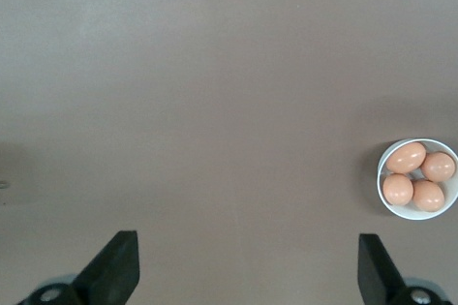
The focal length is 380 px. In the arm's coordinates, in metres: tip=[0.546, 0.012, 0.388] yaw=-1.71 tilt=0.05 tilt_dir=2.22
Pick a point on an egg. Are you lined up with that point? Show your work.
Egg: pixel (406, 159)
Where the gripper would land: (275, 105)
Offset right in the picture ≈ 0.182 m
Offset up in the picture ≈ -0.070 m
Picture right, in the arm's axes = (cos(yaw), sin(yaw)) = (cos(-1.71), sin(-1.71)) = (-0.139, -0.990)
Picture up, in the arm's axes = (-sin(yaw), cos(yaw)) = (0.990, -0.139)
Move = offset right × picture right + offset up × picture up = 0.182 × (-0.139, -0.990) + (-0.070) × (0.990, -0.139) = (-0.095, -0.170) m
New position = tip + move = (0.546, 0.012) + (-0.095, -0.170) = (0.451, -0.158) m
Distance to move = √((-0.095)² + (-0.170)²) = 0.195 m
Lined up (within 0.02 m)? 0.195 ≥ 0.02, so no
